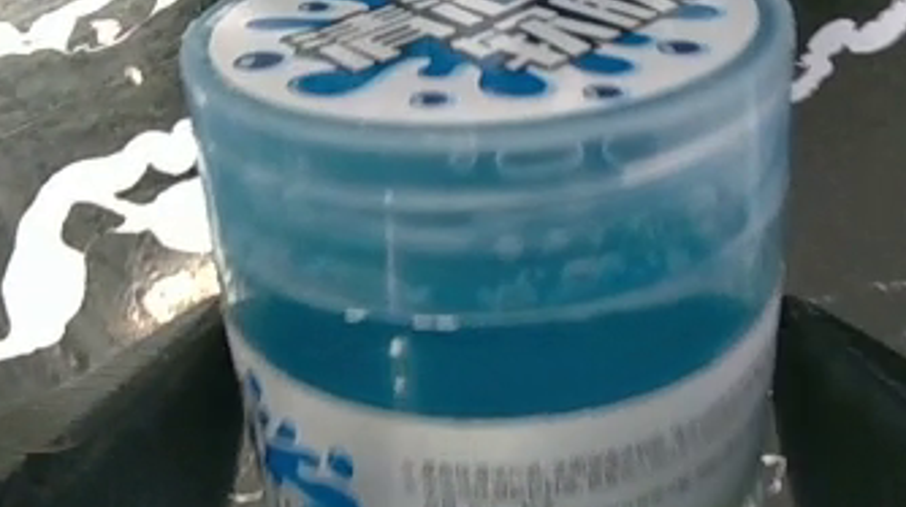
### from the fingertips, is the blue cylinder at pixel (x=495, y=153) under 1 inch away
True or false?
false

